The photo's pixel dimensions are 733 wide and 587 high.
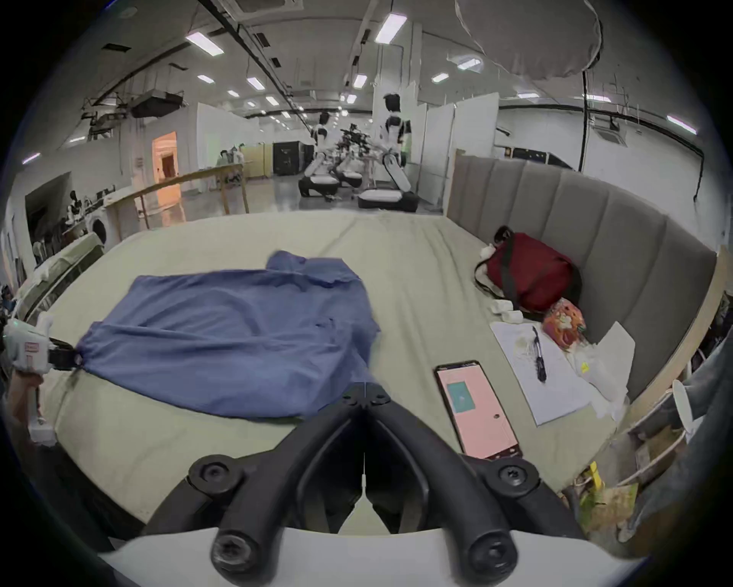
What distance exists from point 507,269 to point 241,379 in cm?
58.8

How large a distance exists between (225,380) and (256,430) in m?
0.089

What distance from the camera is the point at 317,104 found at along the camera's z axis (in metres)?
5.448

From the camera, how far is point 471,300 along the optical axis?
1.422ft

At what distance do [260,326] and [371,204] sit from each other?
2265 millimetres

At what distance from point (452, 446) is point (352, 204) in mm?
3257

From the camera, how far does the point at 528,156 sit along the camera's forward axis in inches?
100.71

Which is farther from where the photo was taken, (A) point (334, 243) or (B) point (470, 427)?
(A) point (334, 243)

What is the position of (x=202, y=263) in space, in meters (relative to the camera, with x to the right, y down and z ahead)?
(-0.468, -0.087, 0.502)

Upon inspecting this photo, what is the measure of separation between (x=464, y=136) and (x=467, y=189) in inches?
89.26

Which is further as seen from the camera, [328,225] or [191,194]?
[191,194]

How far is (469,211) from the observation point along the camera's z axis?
2.740 ft

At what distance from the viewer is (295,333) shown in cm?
32.0

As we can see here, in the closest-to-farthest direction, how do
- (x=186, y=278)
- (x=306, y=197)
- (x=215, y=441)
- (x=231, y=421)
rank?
(x=215, y=441) → (x=231, y=421) → (x=186, y=278) → (x=306, y=197)

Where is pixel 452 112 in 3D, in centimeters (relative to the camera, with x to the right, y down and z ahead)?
(125.8, -264.0, 226.5)

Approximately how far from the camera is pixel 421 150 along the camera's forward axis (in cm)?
344.9

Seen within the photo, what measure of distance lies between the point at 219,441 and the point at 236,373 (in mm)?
101

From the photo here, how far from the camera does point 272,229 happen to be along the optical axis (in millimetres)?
739

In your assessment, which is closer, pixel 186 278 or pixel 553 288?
pixel 553 288

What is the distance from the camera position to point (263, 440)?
18.6 centimetres

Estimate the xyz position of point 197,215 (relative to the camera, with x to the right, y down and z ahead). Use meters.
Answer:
(-3.241, -1.500, 3.140)

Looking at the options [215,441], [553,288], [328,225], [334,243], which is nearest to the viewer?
[215,441]

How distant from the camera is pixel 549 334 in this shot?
0.337 metres
